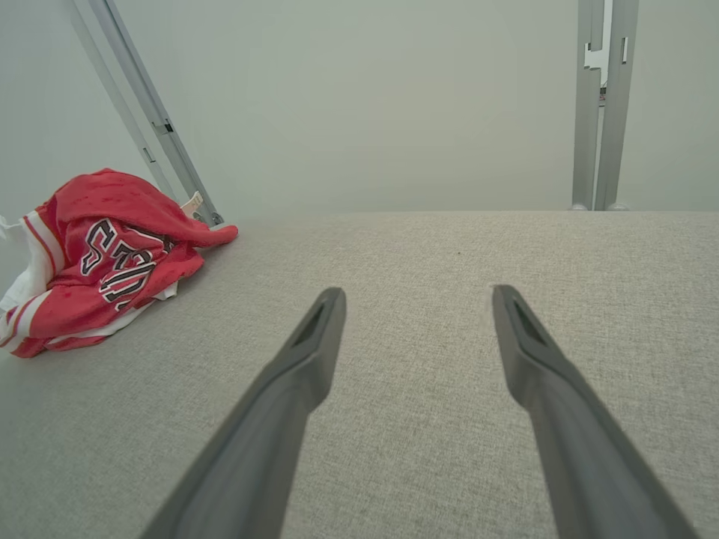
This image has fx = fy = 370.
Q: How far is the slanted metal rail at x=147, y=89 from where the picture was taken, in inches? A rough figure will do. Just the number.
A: 37
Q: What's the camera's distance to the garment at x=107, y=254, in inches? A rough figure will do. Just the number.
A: 15
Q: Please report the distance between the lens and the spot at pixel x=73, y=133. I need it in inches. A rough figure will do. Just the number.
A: 32
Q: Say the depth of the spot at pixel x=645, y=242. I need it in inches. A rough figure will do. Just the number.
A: 11
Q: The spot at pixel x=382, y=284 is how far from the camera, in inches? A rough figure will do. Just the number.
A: 13
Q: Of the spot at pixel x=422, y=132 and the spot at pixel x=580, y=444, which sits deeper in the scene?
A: spot at pixel x=422, y=132
